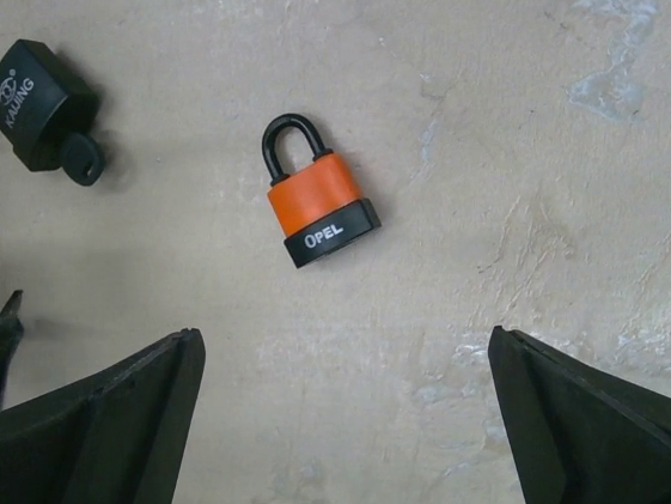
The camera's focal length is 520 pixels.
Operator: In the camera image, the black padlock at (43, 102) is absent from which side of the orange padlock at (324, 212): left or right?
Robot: right
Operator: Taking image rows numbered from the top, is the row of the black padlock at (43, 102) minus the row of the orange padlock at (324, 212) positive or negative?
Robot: negative
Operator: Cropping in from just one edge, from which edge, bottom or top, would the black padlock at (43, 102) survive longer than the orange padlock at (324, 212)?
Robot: bottom
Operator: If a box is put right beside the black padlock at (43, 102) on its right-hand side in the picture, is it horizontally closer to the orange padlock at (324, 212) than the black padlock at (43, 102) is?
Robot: yes
